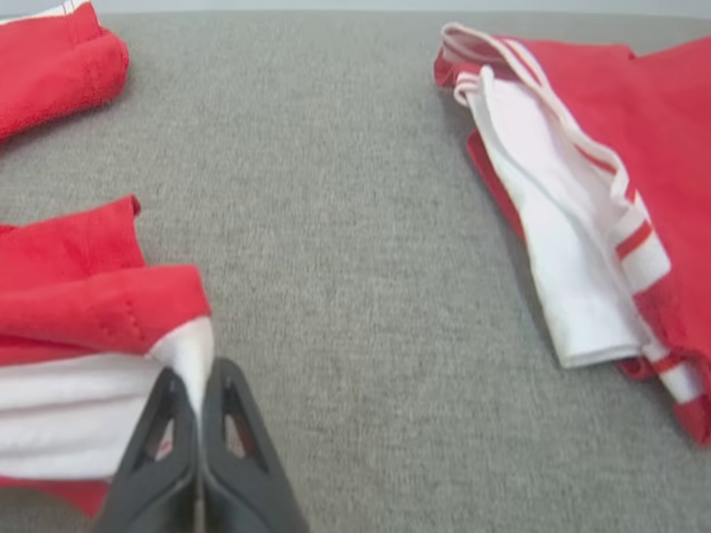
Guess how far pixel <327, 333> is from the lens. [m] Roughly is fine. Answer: 0.18 m
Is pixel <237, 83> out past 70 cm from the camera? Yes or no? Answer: no
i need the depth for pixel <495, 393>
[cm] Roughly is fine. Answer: 17 cm
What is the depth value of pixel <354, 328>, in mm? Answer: 184 mm
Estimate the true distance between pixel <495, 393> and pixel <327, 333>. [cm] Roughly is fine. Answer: 5 cm
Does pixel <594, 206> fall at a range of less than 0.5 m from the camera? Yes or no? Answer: yes
